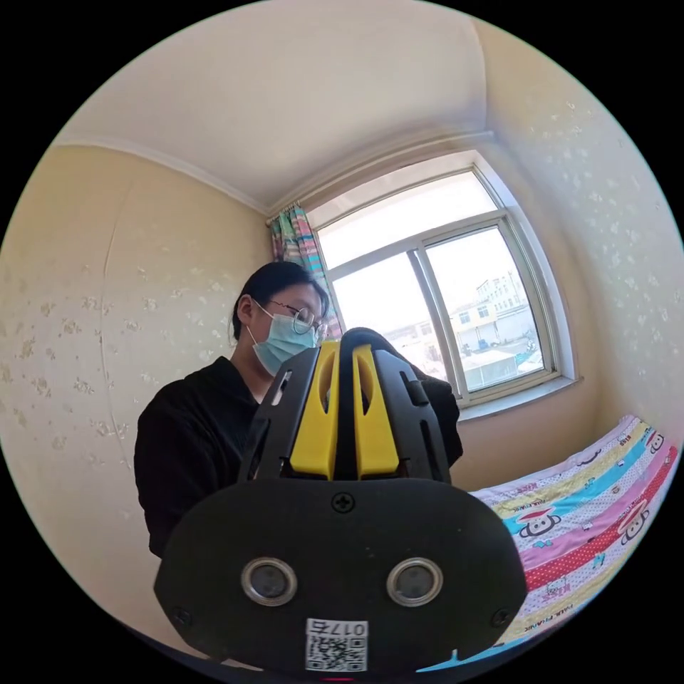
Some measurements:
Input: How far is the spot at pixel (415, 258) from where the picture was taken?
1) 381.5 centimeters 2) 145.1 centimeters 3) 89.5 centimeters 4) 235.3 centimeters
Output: 2
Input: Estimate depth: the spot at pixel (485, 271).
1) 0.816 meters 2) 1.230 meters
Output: 2
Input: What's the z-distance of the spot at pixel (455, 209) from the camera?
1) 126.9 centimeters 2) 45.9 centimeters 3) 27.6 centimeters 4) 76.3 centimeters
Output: 1
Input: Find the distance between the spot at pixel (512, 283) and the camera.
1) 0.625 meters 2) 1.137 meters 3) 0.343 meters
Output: 2
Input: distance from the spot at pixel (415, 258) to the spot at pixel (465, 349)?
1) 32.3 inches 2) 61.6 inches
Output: 1
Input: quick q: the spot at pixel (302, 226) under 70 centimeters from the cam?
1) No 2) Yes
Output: 1
